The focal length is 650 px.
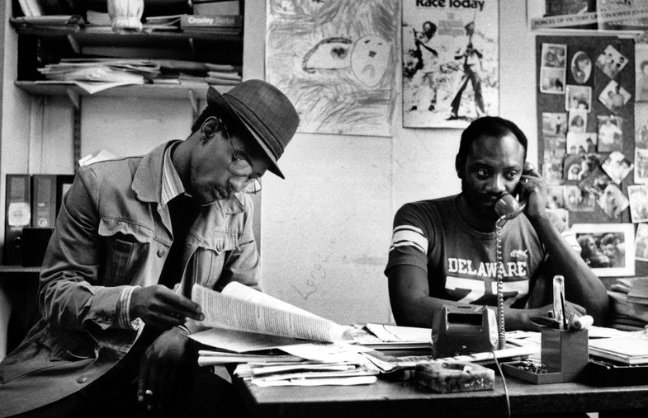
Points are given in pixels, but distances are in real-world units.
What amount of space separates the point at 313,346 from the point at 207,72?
79.9 inches

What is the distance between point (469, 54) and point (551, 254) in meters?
1.35

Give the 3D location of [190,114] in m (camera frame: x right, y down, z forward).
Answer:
(-0.70, -0.50, 3.38)

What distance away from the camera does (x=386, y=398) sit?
111cm

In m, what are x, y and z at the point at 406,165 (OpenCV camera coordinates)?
(0.41, -0.22, 3.24)

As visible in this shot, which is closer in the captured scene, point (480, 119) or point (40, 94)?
point (480, 119)

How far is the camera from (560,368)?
49.9 inches

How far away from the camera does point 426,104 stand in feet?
10.7

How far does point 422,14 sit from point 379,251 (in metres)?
1.21

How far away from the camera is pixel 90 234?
1816mm

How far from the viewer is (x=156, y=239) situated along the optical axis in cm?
187

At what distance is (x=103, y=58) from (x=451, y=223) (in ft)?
6.34

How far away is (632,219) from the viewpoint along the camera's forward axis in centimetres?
335

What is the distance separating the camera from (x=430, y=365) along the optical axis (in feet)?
3.96

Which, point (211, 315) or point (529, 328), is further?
point (529, 328)

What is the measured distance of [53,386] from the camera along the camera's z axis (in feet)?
5.58

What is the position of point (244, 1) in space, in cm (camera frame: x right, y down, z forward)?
(-39, -101, 314)

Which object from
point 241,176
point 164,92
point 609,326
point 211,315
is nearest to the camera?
point 211,315

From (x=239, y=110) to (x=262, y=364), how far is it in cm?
78

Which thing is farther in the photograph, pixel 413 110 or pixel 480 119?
pixel 413 110

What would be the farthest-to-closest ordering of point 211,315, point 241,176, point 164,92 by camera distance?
1. point 164,92
2. point 241,176
3. point 211,315

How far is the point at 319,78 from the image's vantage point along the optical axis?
3200mm

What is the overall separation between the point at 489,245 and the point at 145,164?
1.21m
